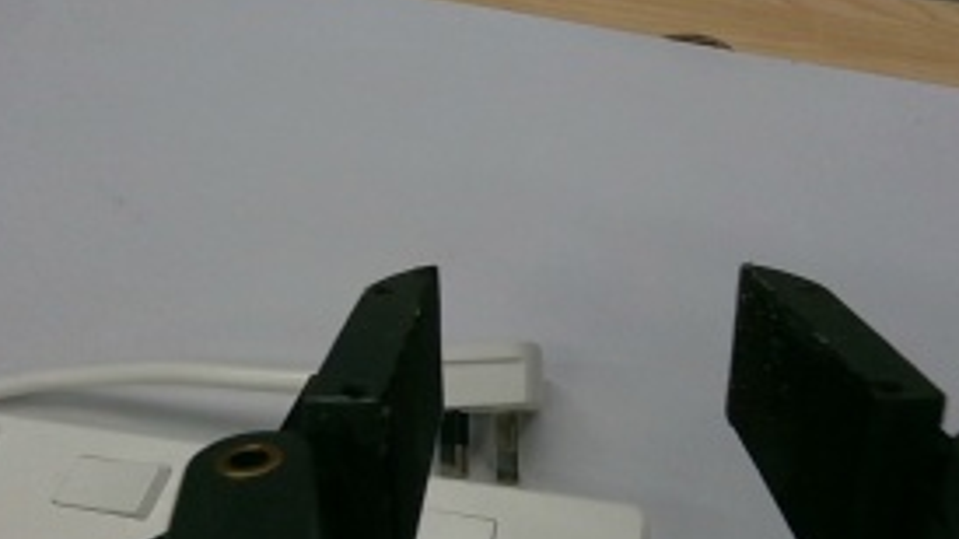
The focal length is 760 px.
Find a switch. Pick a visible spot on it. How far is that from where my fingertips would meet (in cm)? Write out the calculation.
Where the fingertips would meet: pixel (583, 320), depth ≈ 11.2 cm
Switch: pixel (110, 484), depth ≈ 19.6 cm
Ahead = object depth - fingertip depth = 19.6 - 11.2 = 8.4 cm
Right of the fingertips ≈ -11.6 cm
Down from the fingertips ≈ 4.8 cm
Total distance = sqrt(ahead^2 + right^2 + down^2) = sqrt(8.4^2 + (-11.6)^2 + 4.8^2) = 15.1 cm
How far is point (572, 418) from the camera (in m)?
0.22
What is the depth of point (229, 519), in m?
0.06
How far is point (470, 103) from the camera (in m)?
0.33
